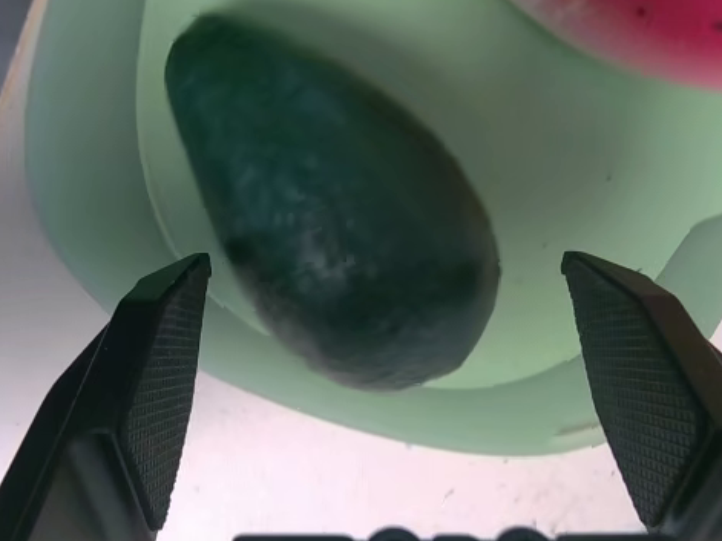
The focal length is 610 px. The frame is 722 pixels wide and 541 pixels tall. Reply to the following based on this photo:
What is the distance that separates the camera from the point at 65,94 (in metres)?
0.143

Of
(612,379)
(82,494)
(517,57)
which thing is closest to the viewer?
(82,494)

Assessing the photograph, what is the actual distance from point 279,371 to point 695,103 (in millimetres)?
154

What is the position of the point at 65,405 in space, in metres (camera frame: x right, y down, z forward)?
(-0.040, 0.018, 0.082)

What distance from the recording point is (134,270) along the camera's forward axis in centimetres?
16.2

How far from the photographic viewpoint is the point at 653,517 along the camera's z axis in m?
0.093

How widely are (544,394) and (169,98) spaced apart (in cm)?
14.8

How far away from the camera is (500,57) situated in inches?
6.77

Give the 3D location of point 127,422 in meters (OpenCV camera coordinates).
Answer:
(-0.032, 0.020, 0.081)

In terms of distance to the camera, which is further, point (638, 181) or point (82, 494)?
point (638, 181)

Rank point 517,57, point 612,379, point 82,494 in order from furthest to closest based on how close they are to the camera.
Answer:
point 517,57, point 612,379, point 82,494

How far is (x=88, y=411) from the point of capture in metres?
0.081

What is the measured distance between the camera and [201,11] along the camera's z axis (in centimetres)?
14.7

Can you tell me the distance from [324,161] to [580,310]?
0.059 m

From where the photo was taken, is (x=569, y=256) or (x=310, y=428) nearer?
(x=569, y=256)

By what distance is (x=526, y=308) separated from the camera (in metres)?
0.195

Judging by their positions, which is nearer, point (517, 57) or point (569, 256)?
point (569, 256)

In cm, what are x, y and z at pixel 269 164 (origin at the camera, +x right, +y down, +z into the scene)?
(-1.8, -2.1, 11.7)

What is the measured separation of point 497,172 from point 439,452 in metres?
0.094

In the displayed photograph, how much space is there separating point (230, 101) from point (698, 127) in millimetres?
151

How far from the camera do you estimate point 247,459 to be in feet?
0.654

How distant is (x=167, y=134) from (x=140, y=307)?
0.230ft

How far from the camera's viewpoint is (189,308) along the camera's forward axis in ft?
0.370
